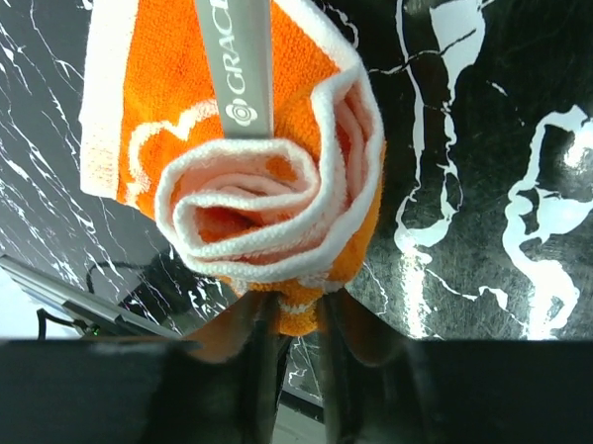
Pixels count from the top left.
Pixel x=39, y=93 and pixel x=181, y=292 differ in depth, and the closer of them is pixel x=39, y=93.
The distance from the camera to pixel x=299, y=374 is 28.9cm.
The Euclidean distance from pixel x=498, y=177 to pixel x=39, y=93 measures 25.7cm.
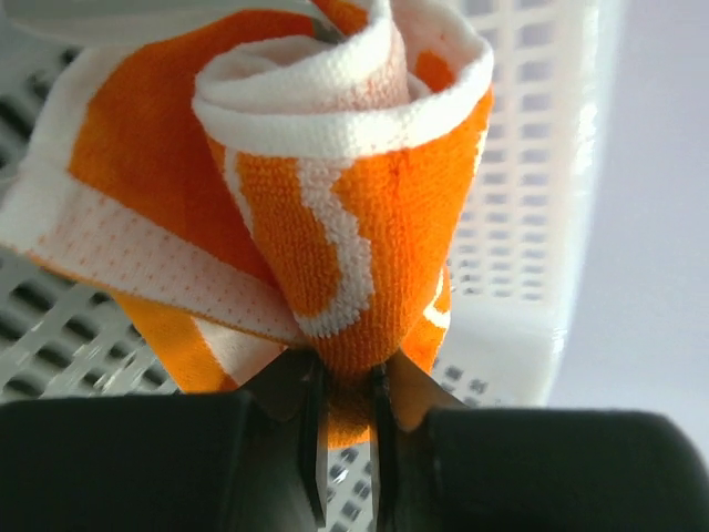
Pixel x=675, y=399 and pixel x=185, y=193 differ in depth, and the closer of them is pixel x=185, y=193.
The distance from the camera to pixel x=418, y=293 is 9.6cm.
The Euclidean distance from pixel x=68, y=234 to pixel x=59, y=54 measures 4.1cm.
